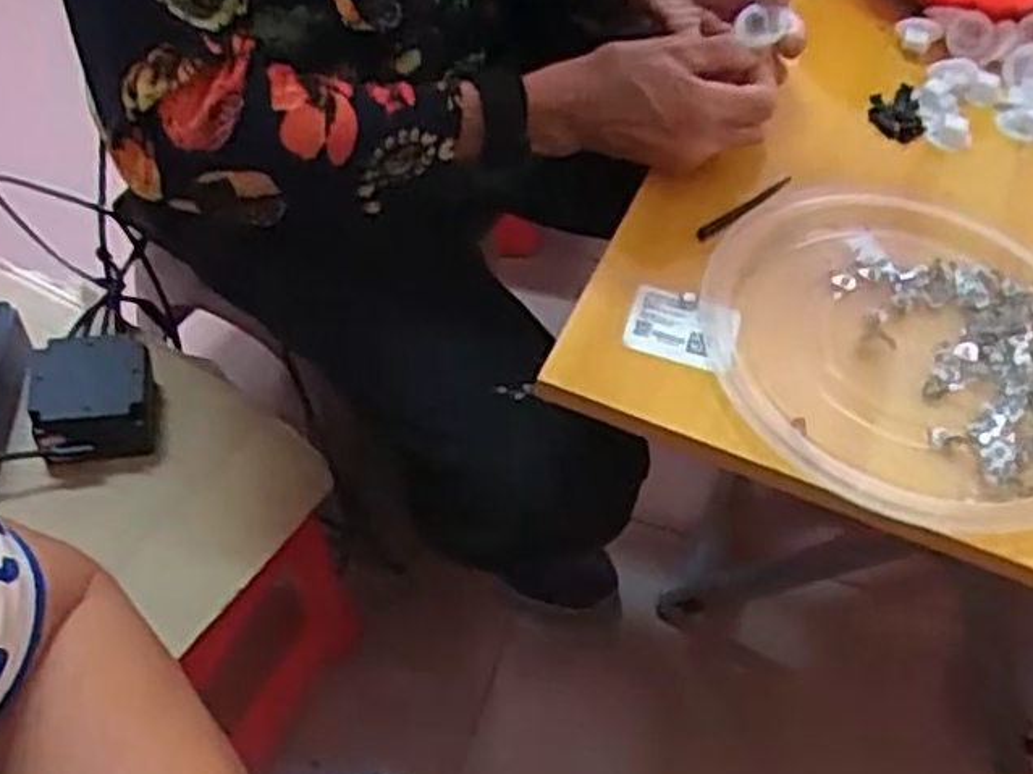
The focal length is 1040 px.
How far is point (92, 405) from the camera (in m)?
0.68
